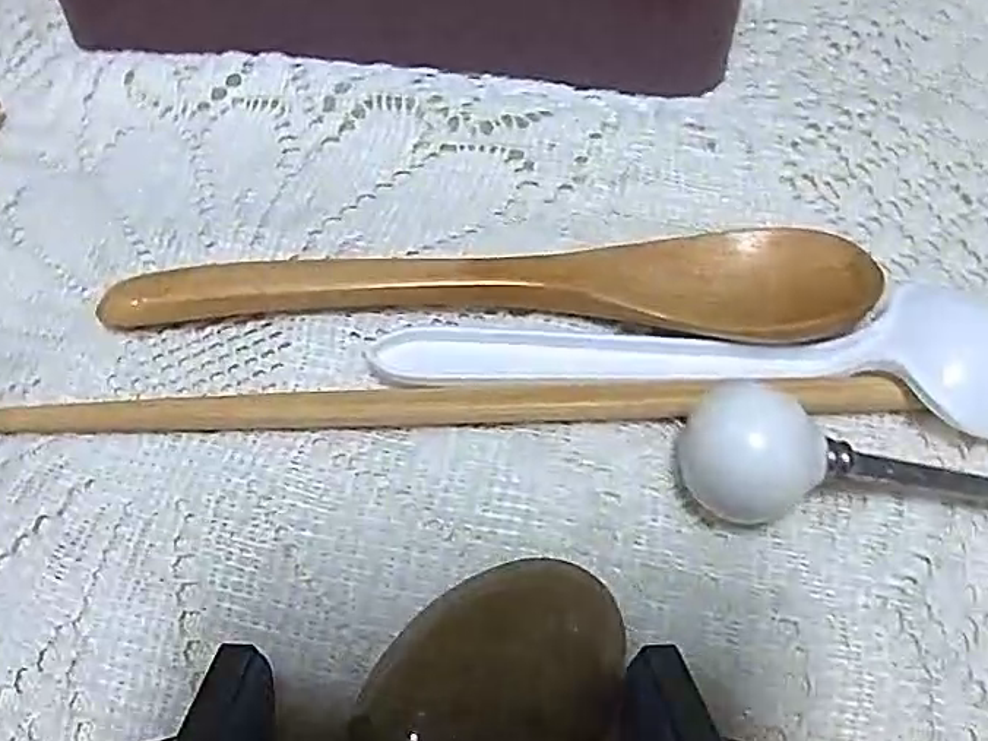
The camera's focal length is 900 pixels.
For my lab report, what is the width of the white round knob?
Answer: Roughly 0.022m.
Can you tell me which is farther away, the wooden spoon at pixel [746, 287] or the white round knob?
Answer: The wooden spoon is more distant.
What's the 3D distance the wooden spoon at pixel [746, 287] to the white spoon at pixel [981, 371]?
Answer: Best guess: 0.047m.
